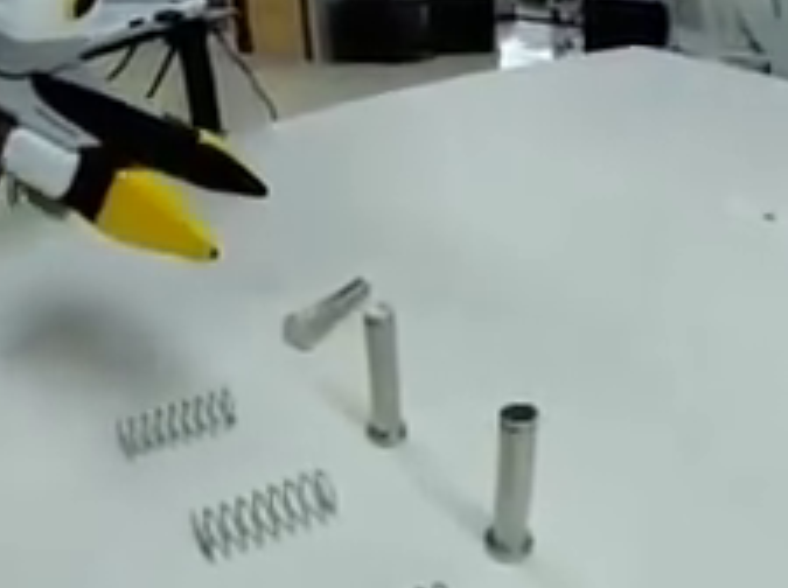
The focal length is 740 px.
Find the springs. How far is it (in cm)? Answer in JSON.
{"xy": [264, 512], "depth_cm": 27.6}
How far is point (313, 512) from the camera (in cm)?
27.3
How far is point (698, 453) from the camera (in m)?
0.274
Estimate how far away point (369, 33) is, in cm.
455.5
